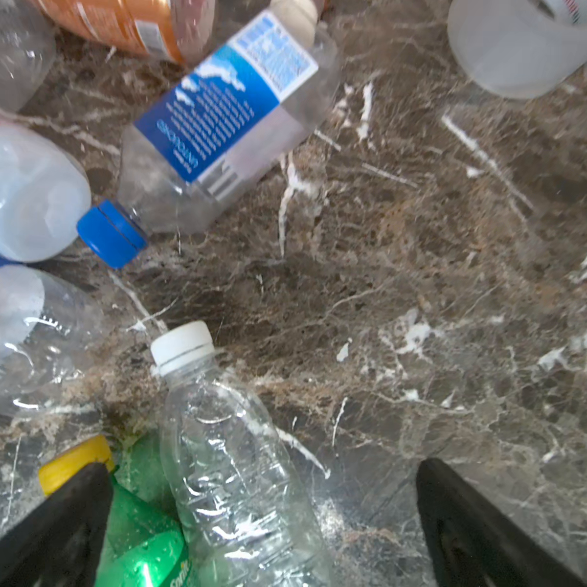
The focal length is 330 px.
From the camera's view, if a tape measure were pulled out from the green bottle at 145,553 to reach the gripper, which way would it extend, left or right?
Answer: right
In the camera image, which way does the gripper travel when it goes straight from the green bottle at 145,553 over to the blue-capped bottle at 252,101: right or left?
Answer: right
